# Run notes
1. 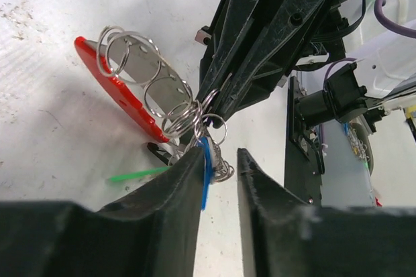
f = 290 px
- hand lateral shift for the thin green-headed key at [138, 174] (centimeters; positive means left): +6.6
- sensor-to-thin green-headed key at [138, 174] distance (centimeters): 22.3
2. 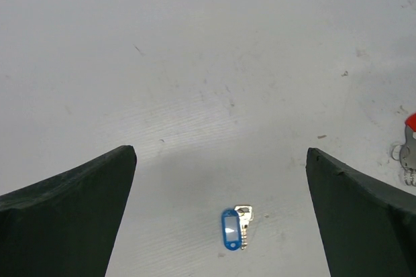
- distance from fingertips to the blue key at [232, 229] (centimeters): 23.2
